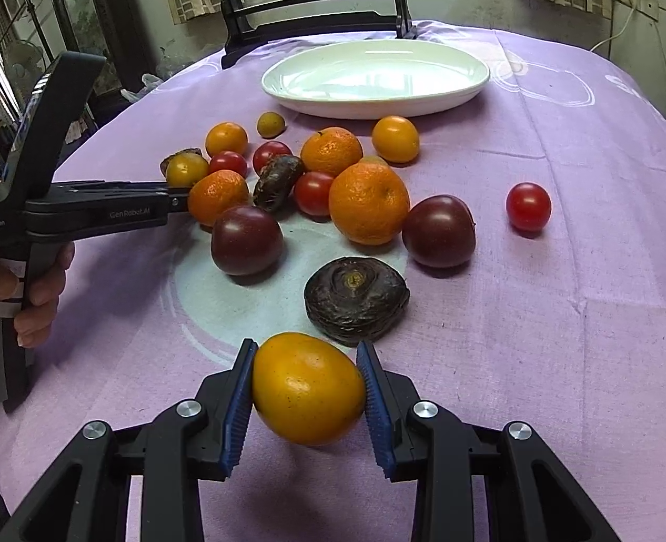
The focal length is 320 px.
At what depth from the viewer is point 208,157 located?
285 millimetres

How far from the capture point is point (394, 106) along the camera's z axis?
0.764ft

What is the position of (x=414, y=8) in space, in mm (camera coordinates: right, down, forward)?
(303, -895, 819)

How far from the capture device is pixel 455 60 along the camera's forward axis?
1.058ft

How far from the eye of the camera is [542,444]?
0.059m

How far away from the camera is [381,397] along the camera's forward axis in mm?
85

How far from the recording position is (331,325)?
0.140 meters

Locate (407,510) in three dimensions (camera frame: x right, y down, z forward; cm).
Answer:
(3.1, 9.2, 9.8)

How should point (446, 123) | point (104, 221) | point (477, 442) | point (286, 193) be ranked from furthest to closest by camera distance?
point (446, 123), point (286, 193), point (104, 221), point (477, 442)

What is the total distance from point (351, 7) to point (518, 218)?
1.168 m

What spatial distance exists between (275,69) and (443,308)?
34.6 centimetres

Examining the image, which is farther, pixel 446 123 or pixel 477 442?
pixel 446 123

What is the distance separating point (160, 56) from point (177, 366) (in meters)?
1.801

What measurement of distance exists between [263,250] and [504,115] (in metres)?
0.268

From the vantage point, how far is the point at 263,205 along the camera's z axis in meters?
0.199

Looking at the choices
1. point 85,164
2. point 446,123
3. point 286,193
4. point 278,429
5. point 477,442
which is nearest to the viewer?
point 477,442

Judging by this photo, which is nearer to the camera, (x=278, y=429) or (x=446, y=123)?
(x=278, y=429)

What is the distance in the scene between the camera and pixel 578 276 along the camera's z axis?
0.483 ft

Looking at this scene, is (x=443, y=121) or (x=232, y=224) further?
(x=443, y=121)

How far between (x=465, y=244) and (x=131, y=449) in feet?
0.505

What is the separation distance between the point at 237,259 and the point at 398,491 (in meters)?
0.133

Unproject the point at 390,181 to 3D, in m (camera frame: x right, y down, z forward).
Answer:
(0.031, -0.047, 0.165)

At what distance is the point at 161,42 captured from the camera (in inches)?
46.73
